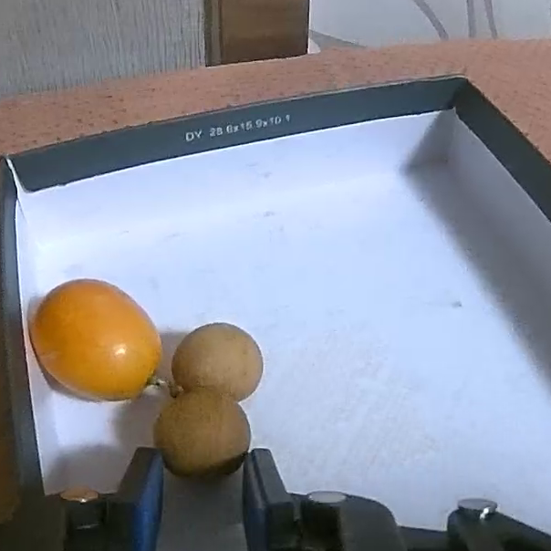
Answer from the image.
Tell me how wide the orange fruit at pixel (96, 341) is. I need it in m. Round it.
approximately 0.04 m
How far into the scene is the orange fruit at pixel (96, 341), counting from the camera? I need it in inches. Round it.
approximately 7 in
